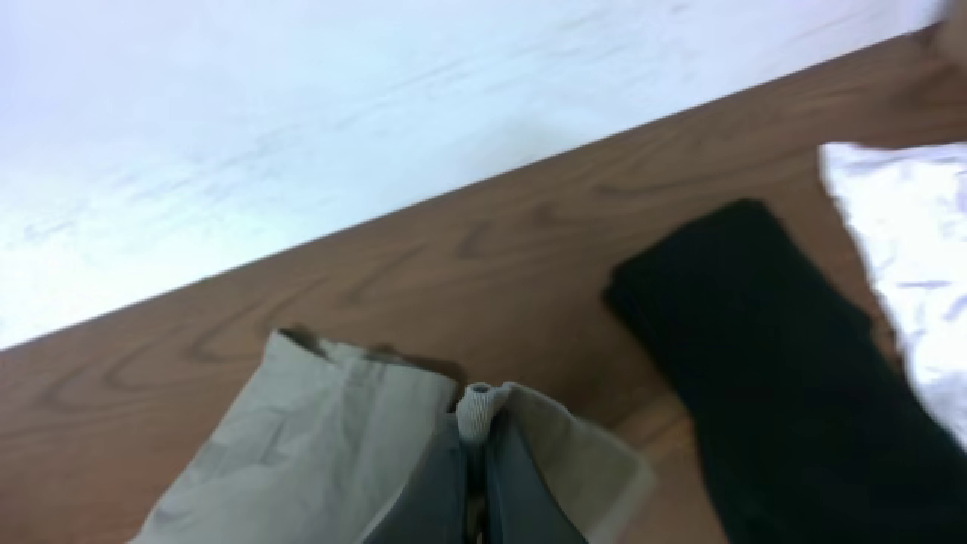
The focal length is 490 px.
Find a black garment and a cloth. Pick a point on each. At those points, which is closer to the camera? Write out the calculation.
Black garment: pixel (834, 467), depth ~ 32.1 cm
Cloth: pixel (898, 188), depth ~ 42.6 cm
Compare the depths: 32.1 < 42.6
Closer to the camera: black garment
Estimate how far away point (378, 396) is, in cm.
46.0
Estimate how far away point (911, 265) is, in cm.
39.2
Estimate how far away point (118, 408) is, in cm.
54.1
